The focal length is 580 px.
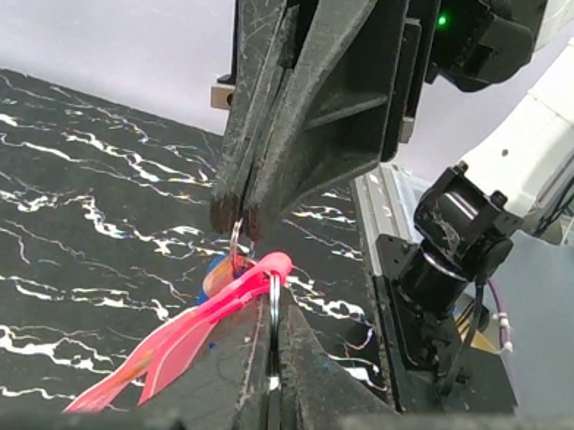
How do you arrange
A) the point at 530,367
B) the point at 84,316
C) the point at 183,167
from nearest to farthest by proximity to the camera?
the point at 84,316, the point at 530,367, the point at 183,167

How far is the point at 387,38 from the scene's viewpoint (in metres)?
0.192

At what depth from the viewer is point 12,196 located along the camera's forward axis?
0.511 metres

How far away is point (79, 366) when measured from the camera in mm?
394

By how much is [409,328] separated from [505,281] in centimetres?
21.8

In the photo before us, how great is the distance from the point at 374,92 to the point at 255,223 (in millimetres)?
75

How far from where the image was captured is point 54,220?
50.6 centimetres

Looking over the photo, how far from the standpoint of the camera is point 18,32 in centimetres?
71.2

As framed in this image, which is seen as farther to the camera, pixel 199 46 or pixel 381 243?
pixel 199 46

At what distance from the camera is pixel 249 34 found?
0.556 feet

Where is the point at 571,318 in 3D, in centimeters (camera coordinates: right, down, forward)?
(34.7, 12.6, 69.3)

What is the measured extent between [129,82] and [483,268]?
495 mm

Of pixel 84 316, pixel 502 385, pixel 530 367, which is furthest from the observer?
pixel 530 367

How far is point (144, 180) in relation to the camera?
603 mm

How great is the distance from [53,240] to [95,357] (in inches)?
5.06

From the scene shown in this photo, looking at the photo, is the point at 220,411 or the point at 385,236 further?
the point at 385,236

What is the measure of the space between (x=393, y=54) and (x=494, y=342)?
0.474 metres

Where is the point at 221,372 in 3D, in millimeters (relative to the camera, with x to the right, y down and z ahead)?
(-11, 26, 95)

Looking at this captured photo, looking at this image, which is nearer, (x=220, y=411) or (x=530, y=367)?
(x=220, y=411)

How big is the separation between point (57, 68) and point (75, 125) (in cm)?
13.2

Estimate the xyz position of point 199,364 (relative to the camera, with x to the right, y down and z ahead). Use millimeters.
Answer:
(-15, 26, 99)

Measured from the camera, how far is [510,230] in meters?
0.515

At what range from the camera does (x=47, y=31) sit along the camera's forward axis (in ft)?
2.334
